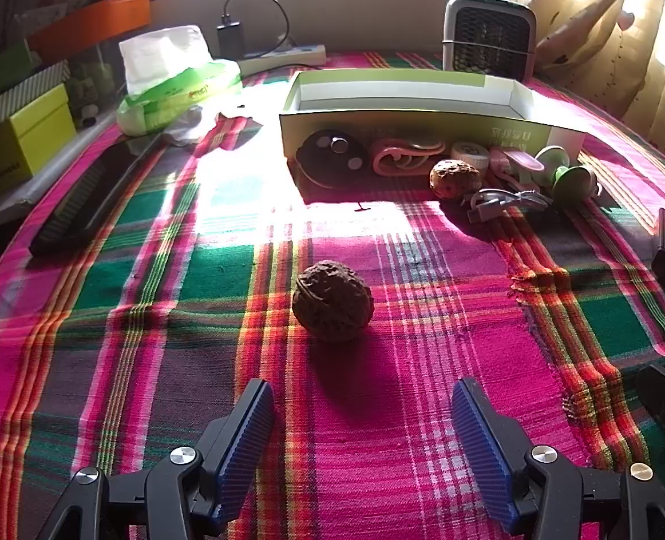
1. Report the depth value at the spot at pixel [413, 139].
Around 21.8 cm
2. distance camera the spot at pixel [468, 122]
Around 22.0 cm
3. Tell me how far into the scene the spot at pixel [593, 439] sits, measured from the camera.
Around 9.4 cm
4. Please report the distance between the lens and the spot at pixel [293, 394].
Around 12.2 cm
5. How far away from the viewer does the spot at pixel [623, 229] sit?
Around 18.2 cm
6. Is the spot at pixel [443, 252] nearer the camera than the spot at pixel [171, 96] is?
Yes
7. dist the spot at pixel [623, 229] to the spot at pixel [293, 394]?
Around 23.6 cm
